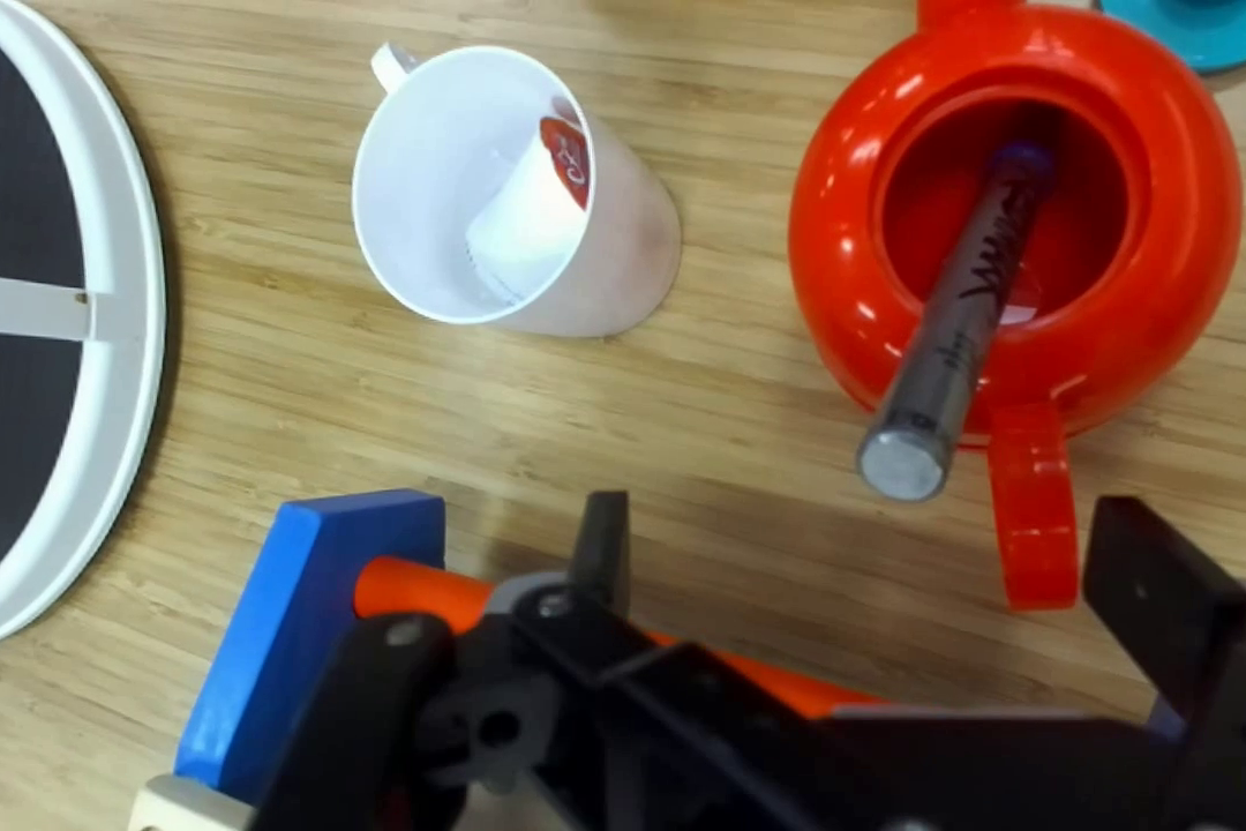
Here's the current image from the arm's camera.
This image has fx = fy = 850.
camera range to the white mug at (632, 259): 24.8 centimeters
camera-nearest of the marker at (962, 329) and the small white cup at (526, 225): the marker
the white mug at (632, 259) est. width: 9.7 centimeters
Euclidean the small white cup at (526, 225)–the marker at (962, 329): 14.3 centimeters
